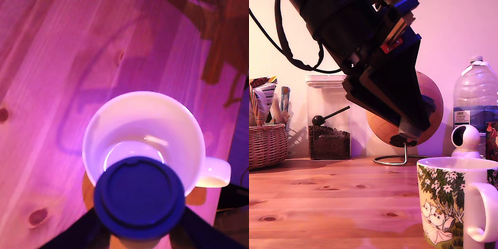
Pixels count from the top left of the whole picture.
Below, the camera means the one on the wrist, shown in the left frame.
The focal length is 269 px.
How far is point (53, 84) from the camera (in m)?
0.27
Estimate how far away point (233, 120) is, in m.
0.28
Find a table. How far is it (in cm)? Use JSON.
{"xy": [25, 88], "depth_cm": 26.8}
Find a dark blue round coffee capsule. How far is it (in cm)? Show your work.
Location: (139, 198)
Endpoints: (94, 198), (184, 198)
Span in the image = 184 − 94 = 90 px
True span ≈ 2.9 cm
Depth = focal length × true span / span in the image = 269 × 2.9 / 90 = 8.7 cm
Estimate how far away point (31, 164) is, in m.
0.25
